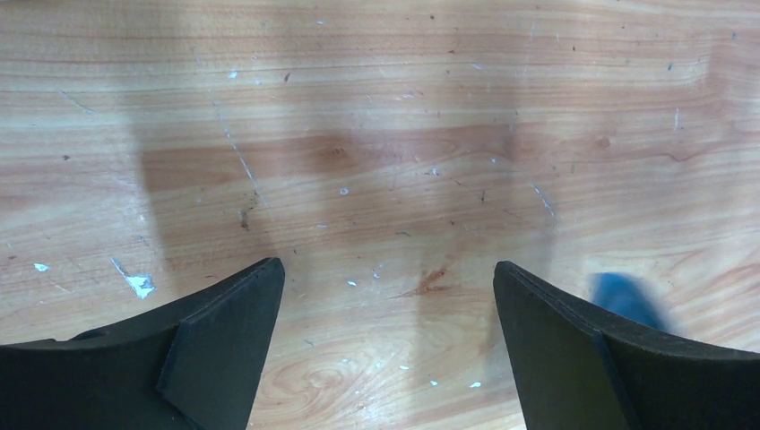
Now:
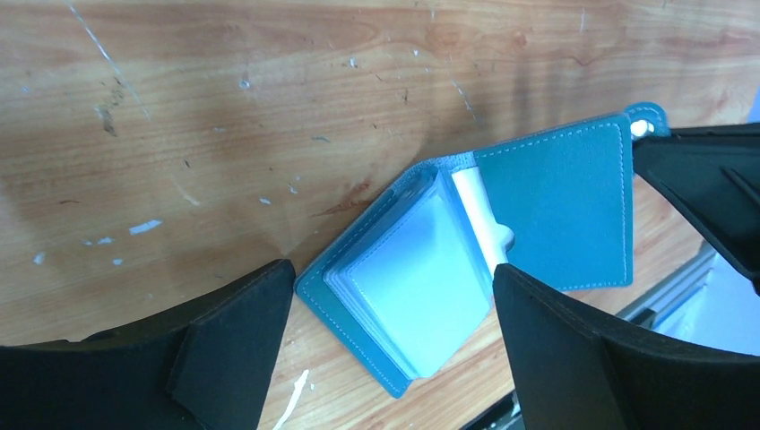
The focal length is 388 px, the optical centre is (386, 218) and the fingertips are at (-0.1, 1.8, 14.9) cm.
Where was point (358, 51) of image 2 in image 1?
[440, 162]
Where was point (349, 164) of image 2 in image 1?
[427, 254]
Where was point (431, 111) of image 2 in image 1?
[508, 209]
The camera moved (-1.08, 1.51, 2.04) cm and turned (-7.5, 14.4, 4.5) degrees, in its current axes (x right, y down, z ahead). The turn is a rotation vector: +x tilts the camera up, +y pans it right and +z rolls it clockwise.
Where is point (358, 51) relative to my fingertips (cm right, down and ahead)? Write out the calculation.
Match in image 1: (440, 162)
Lens distortion: small
Corrected for the turn = (440, 162) rotated by (7.5, -14.4, -4.5) degrees = (335, 108)
Shift in y = 108 − 51 = 57 px
Pixels from centre = 108 − 218 = -110 px
Depth = (focal length × move down − pixels from centre × move ahead) ÷ shift = (388 × 1.51 − (-110) × 2.04) ÷ 57 = (585.88 − (-224.4)) ÷ 57 = 810.28 ÷ 57 = 14.2 cm
Right of the camera = (x − centre x) × depth ÷ focal length = (358 − 386) × 14.2 ÷ 388 = -1.0 cm
Down from the camera = (y − centre y) × depth ÷ focal length = (51 − 218) × 14.2 ÷ 388 = -6.1 cm
From the fingertips = (right, down, depth) − fingertips = (-1.0, -6.1, 14.2) − (-0.1, 1.8, 14.9) = (-0.9, -7.9, -0.7) cm
Between the fingers? no
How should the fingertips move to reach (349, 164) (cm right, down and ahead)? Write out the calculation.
Match in image 1: (427, 254)
Lens distortion: small
Corrected for the turn = (427, 254) rotated by (7.5, -14.4, -4.5) degrees = (330, 203)
Shift in y = 203 − 164 = 39 px
Pixels from centre = 203 − 218 = -15 px
Depth = (focal length × move down − pixels from centre × move ahead) ÷ shift = (388 × 1.51 − (-15) × 2.04) ÷ 39 = (585.88 − (-30.6)) ÷ 39 = 616.48 ÷ 39 = 15.8 cm
Right of the camera = (x − centre x) × depth ÷ focal length = (349 − 386) × 15.8 ÷ 388 = -1.5 cm
Down from the camera = (y − centre y) × depth ÷ focal length = (164 − 218) × 15.8 ÷ 388 = -2.2 cm
From the fingertips = (right, down, depth) − fingertips = (-1.5, -2.2, 15.8) − (-0.1, 1.8, 14.9) = (-1.4, -4.0, 0.9) cm
Between the fingers? no
